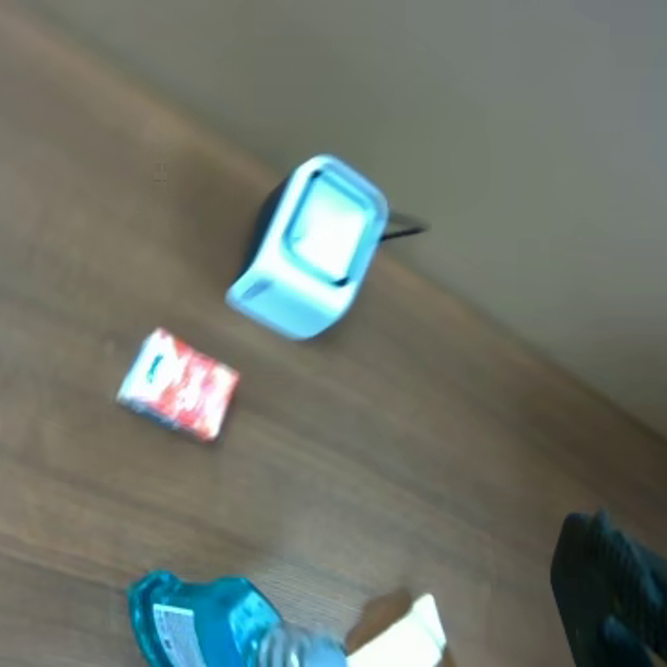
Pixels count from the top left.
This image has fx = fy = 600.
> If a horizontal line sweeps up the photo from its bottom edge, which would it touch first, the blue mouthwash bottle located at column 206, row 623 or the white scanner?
the blue mouthwash bottle
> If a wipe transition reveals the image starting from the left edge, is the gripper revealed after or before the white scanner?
before
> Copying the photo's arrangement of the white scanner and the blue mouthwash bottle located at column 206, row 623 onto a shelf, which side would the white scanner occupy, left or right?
right
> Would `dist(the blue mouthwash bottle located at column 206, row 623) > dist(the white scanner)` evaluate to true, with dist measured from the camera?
no
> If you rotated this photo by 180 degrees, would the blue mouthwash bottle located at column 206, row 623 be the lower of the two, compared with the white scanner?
no
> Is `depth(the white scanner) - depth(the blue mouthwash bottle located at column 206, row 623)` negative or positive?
positive
